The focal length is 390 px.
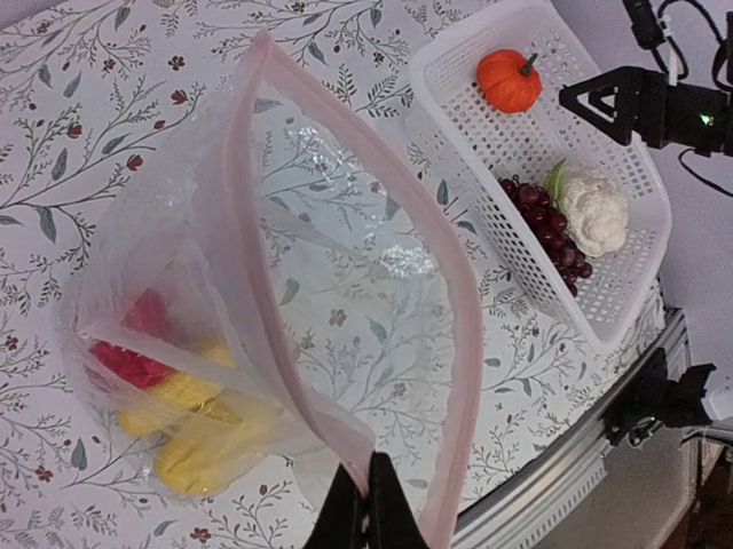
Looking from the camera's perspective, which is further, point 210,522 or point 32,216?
point 210,522

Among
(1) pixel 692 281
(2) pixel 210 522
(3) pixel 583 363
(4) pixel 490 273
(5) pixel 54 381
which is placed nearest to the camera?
(5) pixel 54 381

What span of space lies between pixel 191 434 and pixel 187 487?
0.048 meters

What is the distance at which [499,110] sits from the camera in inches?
16.13

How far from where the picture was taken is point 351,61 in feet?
1.224

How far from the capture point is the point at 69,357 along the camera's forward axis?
26.8 centimetres

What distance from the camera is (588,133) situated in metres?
0.427

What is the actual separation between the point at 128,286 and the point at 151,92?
0.181 metres

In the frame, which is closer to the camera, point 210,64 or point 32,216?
point 32,216

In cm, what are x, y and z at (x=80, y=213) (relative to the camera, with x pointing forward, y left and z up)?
(27.8, 24.7, 5.0)

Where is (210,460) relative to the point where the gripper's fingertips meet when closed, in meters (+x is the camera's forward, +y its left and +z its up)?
(0.196, 0.131, -0.111)

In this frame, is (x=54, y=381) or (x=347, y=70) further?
(x=347, y=70)

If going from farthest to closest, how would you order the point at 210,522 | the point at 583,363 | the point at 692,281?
1. the point at 692,281
2. the point at 583,363
3. the point at 210,522

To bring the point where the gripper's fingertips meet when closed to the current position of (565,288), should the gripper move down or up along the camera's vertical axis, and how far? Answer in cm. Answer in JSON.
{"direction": "up", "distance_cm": 3.5}

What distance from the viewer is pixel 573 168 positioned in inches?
16.47

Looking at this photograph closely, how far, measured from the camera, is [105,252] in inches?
11.39

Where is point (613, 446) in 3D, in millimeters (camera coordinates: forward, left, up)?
(483, -392, -277)

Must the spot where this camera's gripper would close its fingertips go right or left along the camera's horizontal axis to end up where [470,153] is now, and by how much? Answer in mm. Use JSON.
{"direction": "right", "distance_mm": 85}

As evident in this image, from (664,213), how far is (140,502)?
0.681 meters

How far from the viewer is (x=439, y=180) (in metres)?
0.400

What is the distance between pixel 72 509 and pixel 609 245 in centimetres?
63.9

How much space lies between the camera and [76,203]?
277 mm

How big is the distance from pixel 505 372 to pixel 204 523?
357mm

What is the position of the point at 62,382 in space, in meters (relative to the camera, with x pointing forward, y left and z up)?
(0.263, 0.264, -0.099)

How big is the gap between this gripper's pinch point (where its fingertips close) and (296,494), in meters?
0.292

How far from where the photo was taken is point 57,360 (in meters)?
0.263

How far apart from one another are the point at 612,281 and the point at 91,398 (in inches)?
21.95
